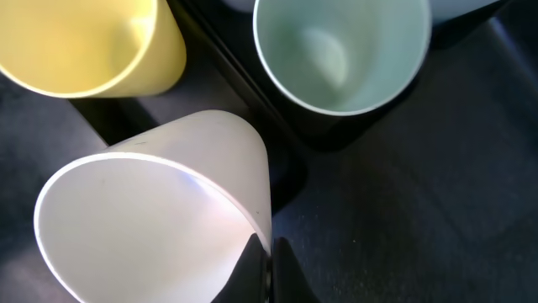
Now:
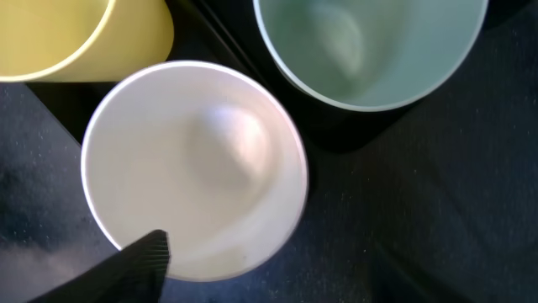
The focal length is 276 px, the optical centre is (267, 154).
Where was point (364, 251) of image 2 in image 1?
[354, 241]
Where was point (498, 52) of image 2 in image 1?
[461, 66]
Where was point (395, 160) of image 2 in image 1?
[378, 160]
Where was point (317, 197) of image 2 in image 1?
[310, 193]
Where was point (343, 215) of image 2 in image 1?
[334, 209]
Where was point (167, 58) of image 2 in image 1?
[181, 76]
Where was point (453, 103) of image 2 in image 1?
[425, 109]
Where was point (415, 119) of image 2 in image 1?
[394, 123]
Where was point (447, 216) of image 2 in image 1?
[426, 209]
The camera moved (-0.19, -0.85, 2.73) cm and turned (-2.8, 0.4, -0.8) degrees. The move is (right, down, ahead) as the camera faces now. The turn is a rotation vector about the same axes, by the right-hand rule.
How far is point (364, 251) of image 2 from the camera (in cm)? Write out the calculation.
Match in image 1: (354, 241)
Lens distortion: small
Corrected for the turn = (354, 241) rotated by (2.8, -0.4, 0.8) degrees = (350, 227)
Disparity in y = 227 - 251 = -24 px
Pixels from centre = 227 - 154 = 73 px
Depth = (focal length × move down - pixels from centre × move ahead) / disparity = (276 × (-0.85) - 73 × 2.73) / (-24) = (-234.6 - 199.29) / (-24) = -433.89 / (-24) = 18.1 cm
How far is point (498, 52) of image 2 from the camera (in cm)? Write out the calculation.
Match in image 1: (461, 66)
Lens distortion: small
Corrected for the turn = (461, 66) rotated by (2.8, -0.4, 0.8) degrees = (463, 54)
Disparity in x = 463 - 498 = -35 px
Pixels from centre = 463 - 267 = 196 px
Depth = (focal length × move right - pixels from centre × move ahead) / disparity = (276 × (-0.19) - 196 × 2.73) / (-35) = (-52.44 - 535.08) / (-35) = -587.52 / (-35) = 16.8 cm
